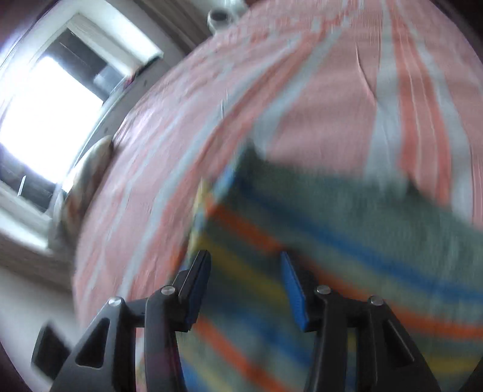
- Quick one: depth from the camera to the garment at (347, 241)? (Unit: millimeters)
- Depth: 107 mm.
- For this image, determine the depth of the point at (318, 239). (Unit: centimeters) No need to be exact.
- Roughly 12 cm.
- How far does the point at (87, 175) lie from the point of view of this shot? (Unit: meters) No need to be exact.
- Somewhere near 0.40 m.
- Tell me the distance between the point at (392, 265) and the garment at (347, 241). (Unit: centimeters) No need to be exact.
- It comes to 4 cm.
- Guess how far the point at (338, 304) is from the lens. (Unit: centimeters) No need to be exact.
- Approximately 6 cm.
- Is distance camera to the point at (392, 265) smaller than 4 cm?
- No
